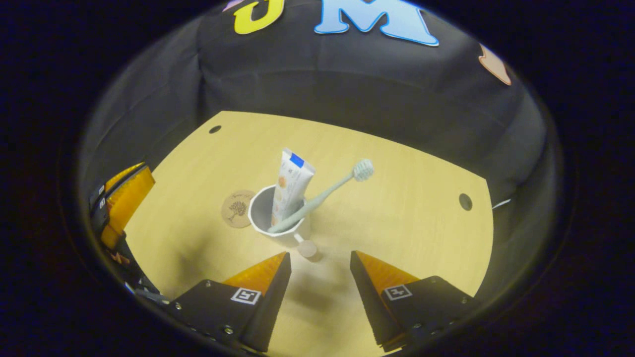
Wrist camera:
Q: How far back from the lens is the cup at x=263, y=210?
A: The cup at x=263, y=210 appears at a camera distance of 9.0 inches.
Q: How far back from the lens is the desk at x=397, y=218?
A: The desk at x=397, y=218 appears at a camera distance of 11.2 inches.
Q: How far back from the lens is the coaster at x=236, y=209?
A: The coaster at x=236, y=209 appears at a camera distance of 12.4 inches.
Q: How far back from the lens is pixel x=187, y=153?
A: Pixel x=187, y=153 appears at a camera distance of 17.5 inches.
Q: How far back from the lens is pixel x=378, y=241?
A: Pixel x=378, y=241 appears at a camera distance of 10.4 inches.
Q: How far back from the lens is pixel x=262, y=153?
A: Pixel x=262, y=153 appears at a camera distance of 16.1 inches.
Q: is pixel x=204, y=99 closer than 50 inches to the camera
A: Yes
